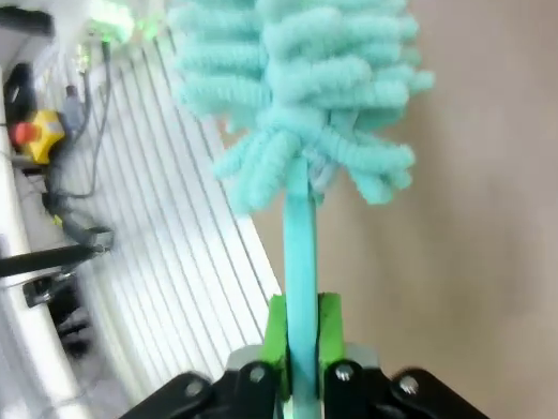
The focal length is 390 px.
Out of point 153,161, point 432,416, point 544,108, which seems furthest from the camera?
point 153,161

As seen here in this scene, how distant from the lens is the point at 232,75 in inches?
4.03

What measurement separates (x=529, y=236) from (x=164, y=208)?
48.6 centimetres

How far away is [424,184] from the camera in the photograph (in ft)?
0.90

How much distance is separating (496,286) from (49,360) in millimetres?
742

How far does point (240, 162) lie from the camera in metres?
0.11

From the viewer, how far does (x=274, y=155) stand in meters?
0.10

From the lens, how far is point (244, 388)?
91 mm

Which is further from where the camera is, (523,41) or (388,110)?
(523,41)

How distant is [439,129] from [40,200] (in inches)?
29.43

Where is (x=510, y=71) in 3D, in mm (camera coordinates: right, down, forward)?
(168, -103, 236)

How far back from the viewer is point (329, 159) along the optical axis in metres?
0.10

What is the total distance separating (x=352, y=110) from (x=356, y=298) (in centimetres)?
22.8

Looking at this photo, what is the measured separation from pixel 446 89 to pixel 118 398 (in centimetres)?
73.9

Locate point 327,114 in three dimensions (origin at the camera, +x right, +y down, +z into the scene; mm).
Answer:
(13, -25, 101)

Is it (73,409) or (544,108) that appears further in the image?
(73,409)

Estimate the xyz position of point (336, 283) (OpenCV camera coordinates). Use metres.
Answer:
(0.047, 0.060, 0.308)

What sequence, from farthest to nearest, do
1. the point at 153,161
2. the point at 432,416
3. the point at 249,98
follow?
the point at 153,161 → the point at 249,98 → the point at 432,416

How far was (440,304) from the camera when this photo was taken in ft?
0.89

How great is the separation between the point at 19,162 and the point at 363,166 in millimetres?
787

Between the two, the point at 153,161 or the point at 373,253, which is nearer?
the point at 373,253

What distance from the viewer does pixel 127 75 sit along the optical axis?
59.7 cm

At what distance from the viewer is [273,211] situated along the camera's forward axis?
12.89 inches
